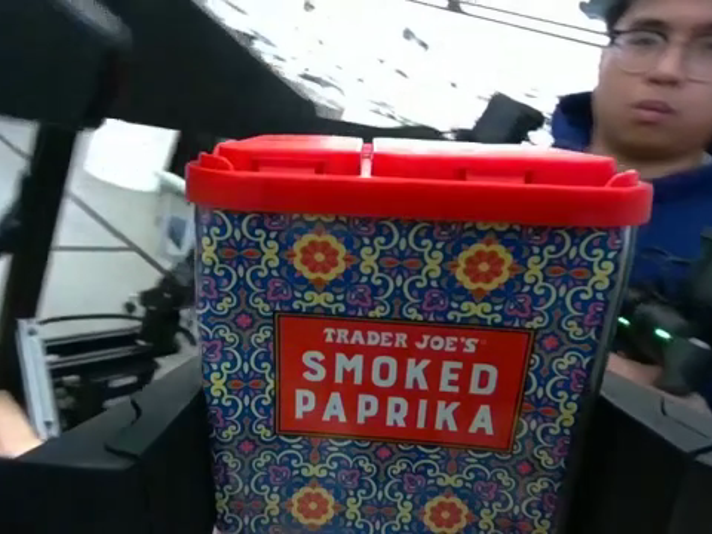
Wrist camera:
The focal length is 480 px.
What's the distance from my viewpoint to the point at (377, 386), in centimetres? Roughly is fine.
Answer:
7 centimetres.
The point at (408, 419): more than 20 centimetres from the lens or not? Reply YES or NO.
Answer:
NO.
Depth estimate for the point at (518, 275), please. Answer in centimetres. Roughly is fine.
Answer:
6 centimetres.
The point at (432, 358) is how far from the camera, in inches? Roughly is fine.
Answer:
3 inches.
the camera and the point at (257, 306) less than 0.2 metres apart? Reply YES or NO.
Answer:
YES.
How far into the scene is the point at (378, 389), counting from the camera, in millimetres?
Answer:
71 millimetres.
